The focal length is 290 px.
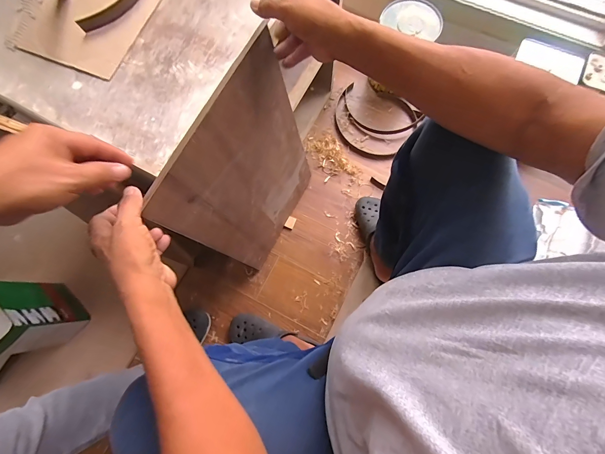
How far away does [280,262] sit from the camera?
0.868 metres

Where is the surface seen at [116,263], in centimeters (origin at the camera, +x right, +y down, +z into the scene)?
(-19.2, 3.7, 29.6)

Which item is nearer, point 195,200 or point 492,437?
point 492,437

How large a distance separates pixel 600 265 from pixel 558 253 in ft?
1.624

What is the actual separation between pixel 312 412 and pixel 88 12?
2.397 feet

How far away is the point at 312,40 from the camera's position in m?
0.381

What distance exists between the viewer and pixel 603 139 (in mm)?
243

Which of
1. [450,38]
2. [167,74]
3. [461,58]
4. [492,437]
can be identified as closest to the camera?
[492,437]

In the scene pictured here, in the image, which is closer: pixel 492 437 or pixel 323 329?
pixel 492 437

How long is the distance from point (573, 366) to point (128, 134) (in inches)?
21.54

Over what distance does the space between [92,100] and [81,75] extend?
0.048 metres

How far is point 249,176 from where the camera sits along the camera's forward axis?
57.8 cm

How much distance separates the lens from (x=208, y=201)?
0.491m

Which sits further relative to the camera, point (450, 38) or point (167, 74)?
point (450, 38)

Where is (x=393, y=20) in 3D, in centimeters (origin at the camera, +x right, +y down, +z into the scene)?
(25.3, -57.2, 79.5)

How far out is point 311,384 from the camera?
1.413ft

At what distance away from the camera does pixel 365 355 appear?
0.333 metres

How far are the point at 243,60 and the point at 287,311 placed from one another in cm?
64.1

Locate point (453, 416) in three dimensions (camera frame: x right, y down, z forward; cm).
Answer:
(10.5, 13.2, 19.9)

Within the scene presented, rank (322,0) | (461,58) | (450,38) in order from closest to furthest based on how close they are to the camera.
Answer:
(461,58), (322,0), (450,38)

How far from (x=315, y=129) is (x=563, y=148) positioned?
0.757m

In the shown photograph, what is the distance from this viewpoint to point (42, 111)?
0.448 meters

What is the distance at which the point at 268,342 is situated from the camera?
637 millimetres
